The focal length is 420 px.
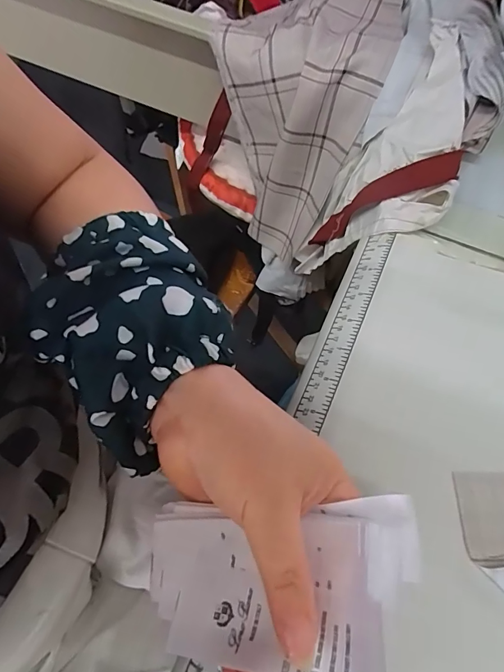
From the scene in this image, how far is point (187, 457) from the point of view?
0.198 m

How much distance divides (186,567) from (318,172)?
428 millimetres

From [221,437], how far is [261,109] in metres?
0.413

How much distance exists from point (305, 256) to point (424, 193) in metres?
0.195

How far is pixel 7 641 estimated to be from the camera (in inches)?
12.17

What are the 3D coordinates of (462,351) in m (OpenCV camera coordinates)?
(0.156, 0.011, 0.298)

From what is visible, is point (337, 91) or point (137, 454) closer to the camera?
point (137, 454)

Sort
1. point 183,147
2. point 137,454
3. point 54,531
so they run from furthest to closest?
1. point 183,147
2. point 54,531
3. point 137,454

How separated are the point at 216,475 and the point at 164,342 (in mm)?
67

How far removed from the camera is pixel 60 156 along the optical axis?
0.887 feet

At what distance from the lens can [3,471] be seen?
250 millimetres

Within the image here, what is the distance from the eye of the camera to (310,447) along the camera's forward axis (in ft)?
0.669

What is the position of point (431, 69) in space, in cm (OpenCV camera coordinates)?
(16.6, -24.6, 36.3)

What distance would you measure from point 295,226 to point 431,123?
21.9cm

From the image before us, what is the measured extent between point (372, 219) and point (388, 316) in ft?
0.339

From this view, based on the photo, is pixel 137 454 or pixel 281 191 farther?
pixel 281 191

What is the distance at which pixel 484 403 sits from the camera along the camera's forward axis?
28.4cm

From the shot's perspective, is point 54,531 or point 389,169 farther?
point 389,169

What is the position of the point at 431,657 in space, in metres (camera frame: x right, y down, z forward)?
(0.096, 0.169, 0.222)

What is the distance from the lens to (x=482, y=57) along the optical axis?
37.5 centimetres

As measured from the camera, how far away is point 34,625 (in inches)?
12.58

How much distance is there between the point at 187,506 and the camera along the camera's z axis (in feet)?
0.699

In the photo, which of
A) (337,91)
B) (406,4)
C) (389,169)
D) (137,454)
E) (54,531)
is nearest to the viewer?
(137,454)
